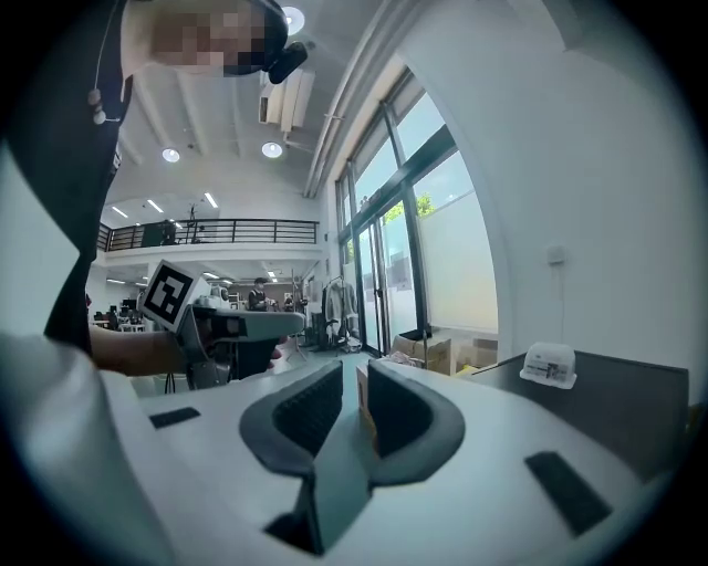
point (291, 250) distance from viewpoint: 4.71 m
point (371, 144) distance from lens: 2.89 m
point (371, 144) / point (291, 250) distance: 3.46 m
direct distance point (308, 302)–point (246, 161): 4.94 m
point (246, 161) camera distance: 4.12 m
